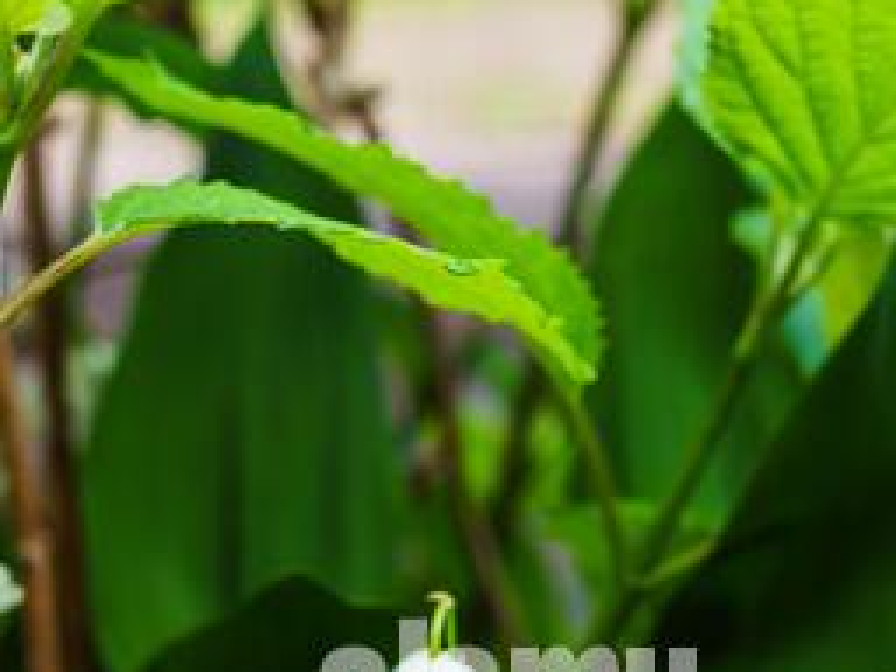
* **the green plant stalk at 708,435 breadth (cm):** 0.2
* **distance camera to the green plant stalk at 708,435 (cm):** 37.1
